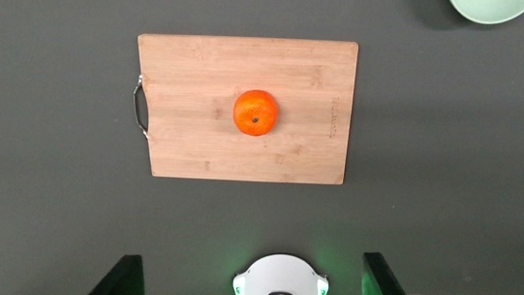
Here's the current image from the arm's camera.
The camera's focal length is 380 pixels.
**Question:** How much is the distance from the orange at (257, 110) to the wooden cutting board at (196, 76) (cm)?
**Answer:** about 11.6 centimeters

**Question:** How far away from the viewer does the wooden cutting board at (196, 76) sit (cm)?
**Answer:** about 58.1 centimeters

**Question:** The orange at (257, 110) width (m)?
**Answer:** about 0.064 meters

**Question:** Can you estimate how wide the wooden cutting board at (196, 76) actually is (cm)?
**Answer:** about 32.3 centimeters

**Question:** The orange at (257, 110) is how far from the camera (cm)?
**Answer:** about 54.7 centimeters

